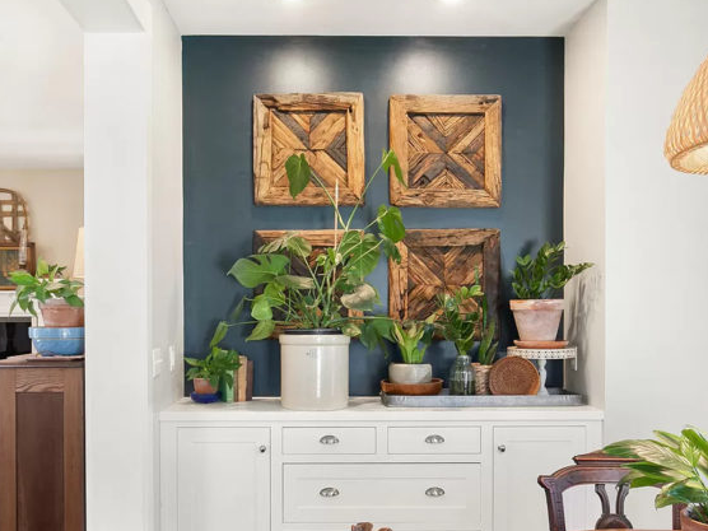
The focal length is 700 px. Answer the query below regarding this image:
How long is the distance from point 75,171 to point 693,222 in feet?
17.7

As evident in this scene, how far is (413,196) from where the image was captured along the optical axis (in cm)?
342

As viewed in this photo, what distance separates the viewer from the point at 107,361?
2.65m

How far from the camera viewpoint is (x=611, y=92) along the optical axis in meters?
2.99

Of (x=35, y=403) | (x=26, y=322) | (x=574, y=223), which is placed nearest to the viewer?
(x=35, y=403)

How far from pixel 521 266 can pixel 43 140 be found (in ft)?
13.3

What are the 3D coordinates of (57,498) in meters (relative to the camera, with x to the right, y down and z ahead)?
(-1.16, 0.91, 2.67)

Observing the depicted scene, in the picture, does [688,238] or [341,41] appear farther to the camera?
[341,41]

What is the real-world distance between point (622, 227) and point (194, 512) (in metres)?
2.14

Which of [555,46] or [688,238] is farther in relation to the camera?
[555,46]

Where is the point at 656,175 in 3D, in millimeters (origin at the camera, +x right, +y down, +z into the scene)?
(1254, -370, 2971)

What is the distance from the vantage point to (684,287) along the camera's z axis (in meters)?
2.95

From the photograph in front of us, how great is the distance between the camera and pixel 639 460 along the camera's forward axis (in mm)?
1346

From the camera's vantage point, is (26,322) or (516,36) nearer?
(516,36)

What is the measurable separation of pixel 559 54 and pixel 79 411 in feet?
8.99

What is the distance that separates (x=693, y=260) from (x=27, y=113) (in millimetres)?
4240

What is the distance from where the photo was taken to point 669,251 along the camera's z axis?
296 cm

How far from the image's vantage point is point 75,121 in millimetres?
5053

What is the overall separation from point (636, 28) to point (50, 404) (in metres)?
2.82

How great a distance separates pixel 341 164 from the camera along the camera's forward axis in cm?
347

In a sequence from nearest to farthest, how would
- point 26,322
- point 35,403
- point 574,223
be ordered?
point 35,403 < point 574,223 < point 26,322

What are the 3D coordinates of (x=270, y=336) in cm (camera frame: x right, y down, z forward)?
(-41, 35, 339)

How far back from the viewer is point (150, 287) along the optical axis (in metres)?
2.73
